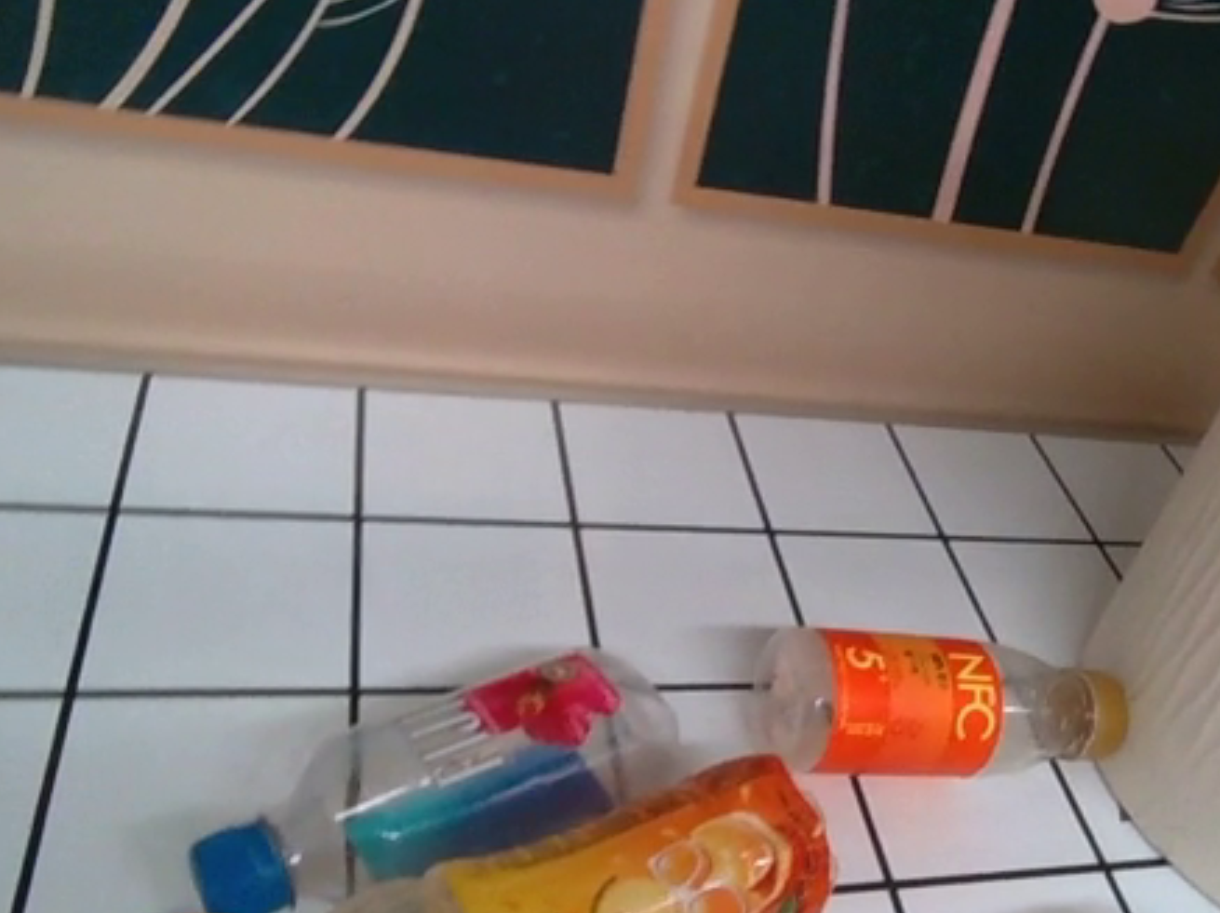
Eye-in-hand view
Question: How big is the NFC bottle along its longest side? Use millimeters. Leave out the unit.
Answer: 162

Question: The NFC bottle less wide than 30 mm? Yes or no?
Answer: no

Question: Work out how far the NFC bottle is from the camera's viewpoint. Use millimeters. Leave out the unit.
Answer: 427

